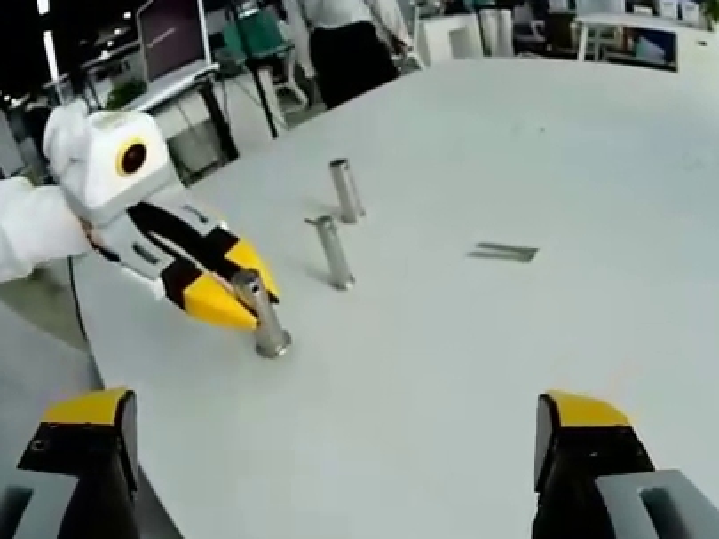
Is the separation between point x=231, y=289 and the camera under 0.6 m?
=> Yes.
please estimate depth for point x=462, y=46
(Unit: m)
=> Around 3.184 m.
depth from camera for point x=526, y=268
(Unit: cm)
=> Around 27.2 cm.
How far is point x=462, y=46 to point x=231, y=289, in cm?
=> Around 385.7 cm.
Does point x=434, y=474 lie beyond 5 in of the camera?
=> Yes.
